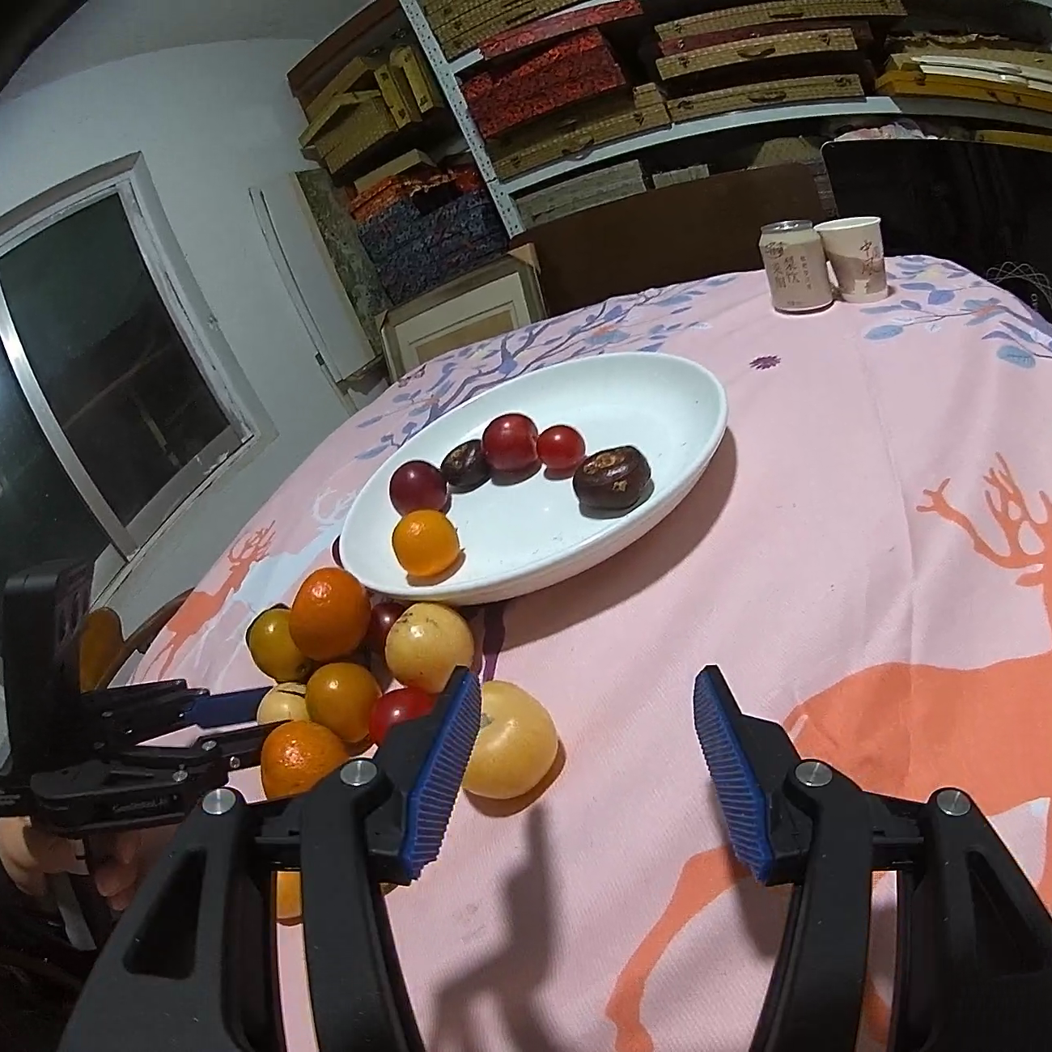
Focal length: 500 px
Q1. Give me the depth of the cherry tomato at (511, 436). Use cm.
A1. About 30.9 centimeters from the camera.

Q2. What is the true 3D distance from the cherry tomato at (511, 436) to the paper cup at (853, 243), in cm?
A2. ~37.8 centimeters

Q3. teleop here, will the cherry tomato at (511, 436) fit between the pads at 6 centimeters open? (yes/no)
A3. Yes.

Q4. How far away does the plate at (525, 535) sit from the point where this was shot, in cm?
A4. Estimated at 27.4 centimeters.

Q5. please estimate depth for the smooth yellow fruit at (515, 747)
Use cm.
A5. Looks like 15.1 centimeters.

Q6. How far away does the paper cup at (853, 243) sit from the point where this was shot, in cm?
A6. The depth is 36.0 centimeters.

